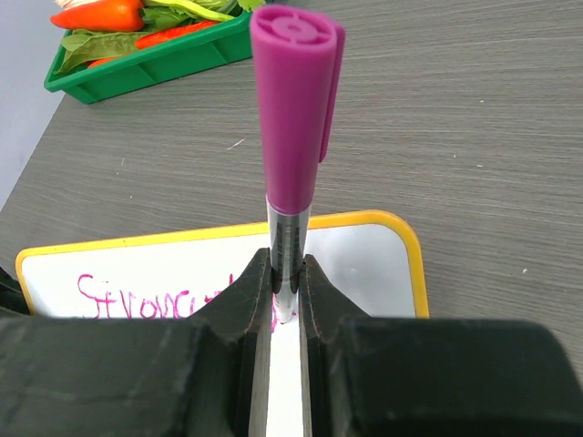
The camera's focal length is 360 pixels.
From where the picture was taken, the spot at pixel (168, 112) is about 48.7 centimeters away.
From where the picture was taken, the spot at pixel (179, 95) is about 49.1 centimeters away.
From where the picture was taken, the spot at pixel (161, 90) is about 51.1 centimeters away.
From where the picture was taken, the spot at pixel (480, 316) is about 25.9 centimeters away.
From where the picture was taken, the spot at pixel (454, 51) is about 34.2 centimeters away.
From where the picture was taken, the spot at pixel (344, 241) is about 16.9 centimeters away.
